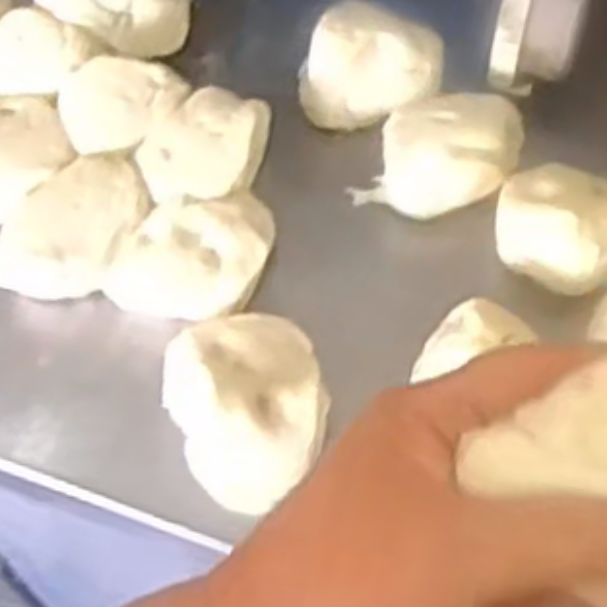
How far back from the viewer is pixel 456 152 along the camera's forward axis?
605mm

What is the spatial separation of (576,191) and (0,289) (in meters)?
0.295

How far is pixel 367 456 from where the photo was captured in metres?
0.311

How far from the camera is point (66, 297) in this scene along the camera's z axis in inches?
24.47

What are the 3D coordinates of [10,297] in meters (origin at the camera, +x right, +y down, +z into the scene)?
(-0.147, -0.004, 0.634)

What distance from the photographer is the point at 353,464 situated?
1.022 feet

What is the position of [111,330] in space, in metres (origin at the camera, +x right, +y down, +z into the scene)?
(-0.096, 0.013, 0.631)

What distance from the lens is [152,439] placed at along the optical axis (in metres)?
0.629

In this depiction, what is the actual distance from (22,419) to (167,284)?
108mm

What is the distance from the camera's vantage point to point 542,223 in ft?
1.951

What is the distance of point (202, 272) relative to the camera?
595mm

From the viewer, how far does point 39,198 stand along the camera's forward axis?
611mm

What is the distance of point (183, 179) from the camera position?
2.000ft

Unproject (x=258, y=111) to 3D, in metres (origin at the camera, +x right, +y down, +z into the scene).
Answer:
(-0.023, -0.100, 0.624)
